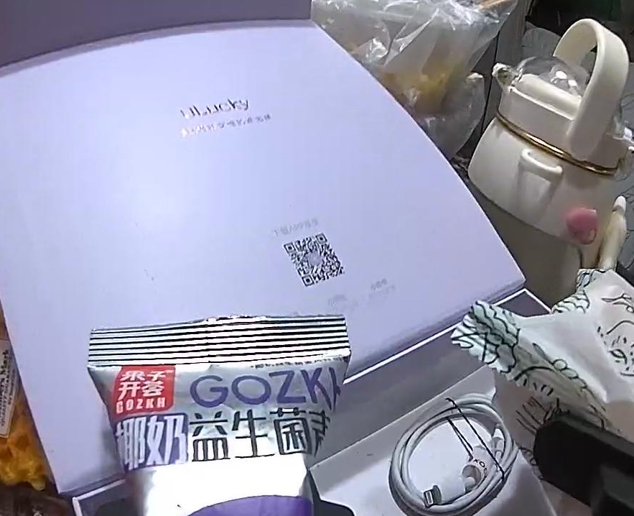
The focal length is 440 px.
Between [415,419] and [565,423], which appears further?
[415,419]

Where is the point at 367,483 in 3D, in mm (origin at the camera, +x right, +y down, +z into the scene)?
(25, 94, 171)

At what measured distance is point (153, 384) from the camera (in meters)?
0.087

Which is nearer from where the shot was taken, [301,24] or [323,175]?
[323,175]

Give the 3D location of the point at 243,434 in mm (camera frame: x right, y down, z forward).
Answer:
(-14, 34, 81)

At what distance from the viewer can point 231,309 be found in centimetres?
14.7

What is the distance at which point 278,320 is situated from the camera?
10.8cm

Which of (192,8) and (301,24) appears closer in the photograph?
(192,8)

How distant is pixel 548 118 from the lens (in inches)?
8.06

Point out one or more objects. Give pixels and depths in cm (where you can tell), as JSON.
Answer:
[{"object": "coiled cable", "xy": [452, 470]}, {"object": "silver snack pouch", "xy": [222, 477], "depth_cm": 7.2}]

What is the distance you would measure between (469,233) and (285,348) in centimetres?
14.2

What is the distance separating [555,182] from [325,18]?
184mm

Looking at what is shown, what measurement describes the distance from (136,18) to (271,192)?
14.3 centimetres

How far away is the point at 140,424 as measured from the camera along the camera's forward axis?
0.079 metres

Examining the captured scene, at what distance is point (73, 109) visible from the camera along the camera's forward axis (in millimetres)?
174

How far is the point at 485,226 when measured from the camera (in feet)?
0.720

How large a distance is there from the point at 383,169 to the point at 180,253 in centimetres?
10.9

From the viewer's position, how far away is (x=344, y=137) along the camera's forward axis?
0.704 feet
